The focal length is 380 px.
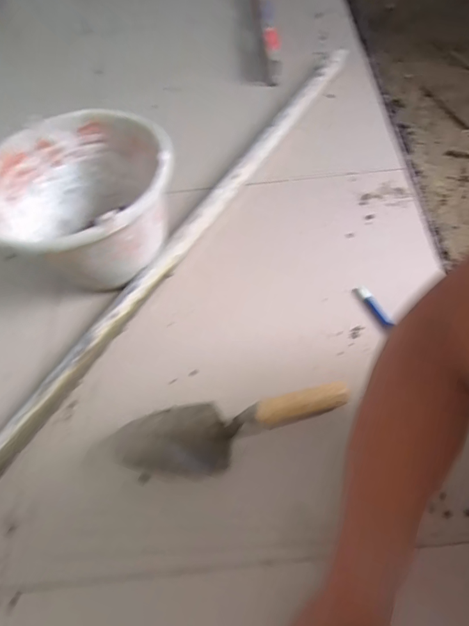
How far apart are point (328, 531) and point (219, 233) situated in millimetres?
469

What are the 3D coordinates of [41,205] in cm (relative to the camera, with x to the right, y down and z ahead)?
(-28.4, -15.5, 62.3)

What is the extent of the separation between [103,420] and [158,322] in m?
0.159

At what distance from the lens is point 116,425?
1.686 ft

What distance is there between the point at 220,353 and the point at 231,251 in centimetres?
18.0

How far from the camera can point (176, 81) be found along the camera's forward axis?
88.6 cm

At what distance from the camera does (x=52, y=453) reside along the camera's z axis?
0.500 meters

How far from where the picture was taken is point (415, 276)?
1.815 ft

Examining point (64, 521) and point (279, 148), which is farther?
point (279, 148)

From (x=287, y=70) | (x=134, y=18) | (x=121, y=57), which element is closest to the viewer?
(x=287, y=70)

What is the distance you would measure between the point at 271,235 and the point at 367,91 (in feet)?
1.363

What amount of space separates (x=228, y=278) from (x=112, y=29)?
0.883 m

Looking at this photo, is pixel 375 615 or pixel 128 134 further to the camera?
pixel 128 134

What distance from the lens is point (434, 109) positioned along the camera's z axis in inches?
32.26

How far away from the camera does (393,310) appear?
530mm

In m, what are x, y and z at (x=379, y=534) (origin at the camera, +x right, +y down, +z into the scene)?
(0.118, 0.181, 0.286)

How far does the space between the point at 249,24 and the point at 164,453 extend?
96.9 centimetres

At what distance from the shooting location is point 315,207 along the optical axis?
0.666 meters

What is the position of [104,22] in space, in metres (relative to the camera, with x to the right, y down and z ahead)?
(-0.327, -0.743, 1.103)

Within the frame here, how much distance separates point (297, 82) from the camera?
0.851m

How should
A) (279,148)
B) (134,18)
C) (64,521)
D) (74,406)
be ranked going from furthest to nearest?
1. (134,18)
2. (279,148)
3. (74,406)
4. (64,521)

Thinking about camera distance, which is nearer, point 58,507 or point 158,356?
point 58,507

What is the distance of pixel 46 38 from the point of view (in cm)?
112.7
